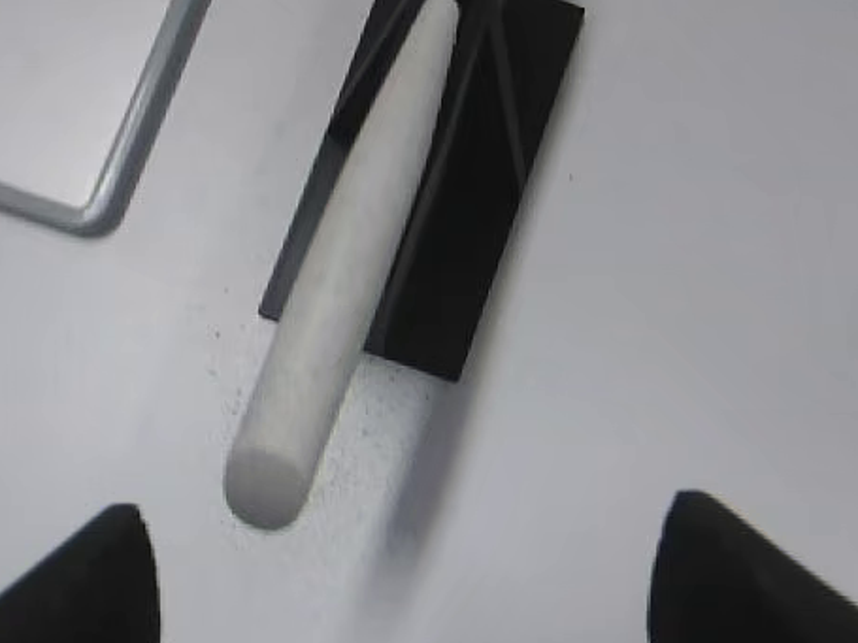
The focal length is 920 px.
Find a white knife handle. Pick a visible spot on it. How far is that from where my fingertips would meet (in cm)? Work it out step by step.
Where the fingertips would meet: pixel (411, 574), depth: about 12.1 cm
White knife handle: pixel (313, 357), depth: about 19.3 cm
Ahead = object depth - fingertip depth = 19.3 - 12.1 = 7.2 cm
Right of the fingertips: about -2.1 cm
Down from the fingertips: about -3.0 cm
Distance = sqrt(ahead^2 + right^2 + down^2) = sqrt(7.2^2 + (-2.1)^2 + (-3.0)^2) = 8.1 cm
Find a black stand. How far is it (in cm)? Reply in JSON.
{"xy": [464, 234], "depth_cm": 34.6}
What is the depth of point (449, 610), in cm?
33.4
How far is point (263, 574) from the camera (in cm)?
33.2
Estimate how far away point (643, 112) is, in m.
0.361
